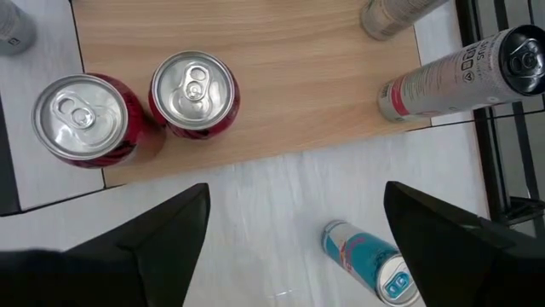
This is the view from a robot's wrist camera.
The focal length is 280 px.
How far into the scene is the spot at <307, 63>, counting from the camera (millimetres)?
333
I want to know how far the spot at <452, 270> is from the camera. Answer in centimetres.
7.3
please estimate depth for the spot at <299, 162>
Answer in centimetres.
37.5
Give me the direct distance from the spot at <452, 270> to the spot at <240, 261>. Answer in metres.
0.315
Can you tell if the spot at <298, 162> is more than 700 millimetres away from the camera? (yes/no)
No
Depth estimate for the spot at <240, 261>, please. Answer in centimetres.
35.6
